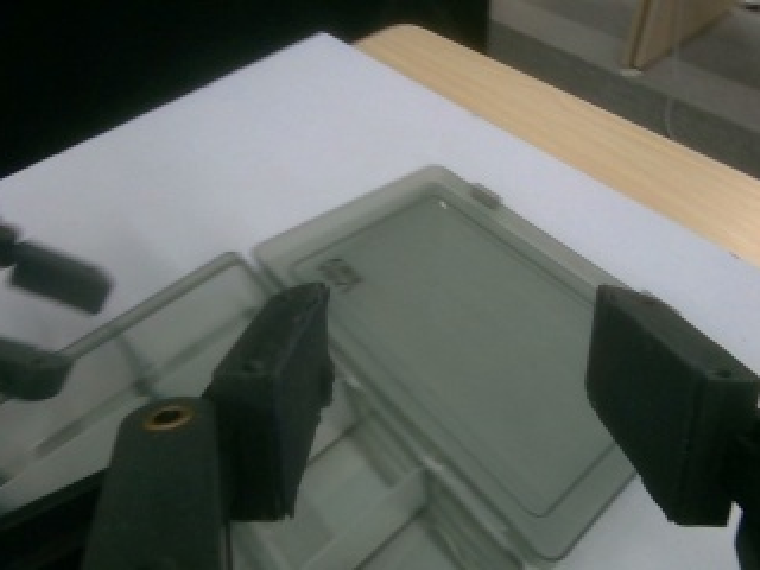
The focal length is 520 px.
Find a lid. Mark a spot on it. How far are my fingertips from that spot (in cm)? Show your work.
Where the fingertips would meet: pixel (453, 315), depth ≈ 11.2 cm
Lid: pixel (464, 302), depth ≈ 27.8 cm
Ahead = object depth - fingertip depth = 27.8 - 11.2 = 16.6 cm
Right of the fingertips ≈ 1.9 cm
Down from the fingertips ≈ 0.3 cm
Straight-line distance = sqrt(ahead^2 + right^2 + down^2) = sqrt(16.6^2 + 1.9^2 + 0.3^2) = 16.7 cm
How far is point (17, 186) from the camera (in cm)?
36.4
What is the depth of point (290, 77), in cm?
43.4
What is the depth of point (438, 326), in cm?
26.9
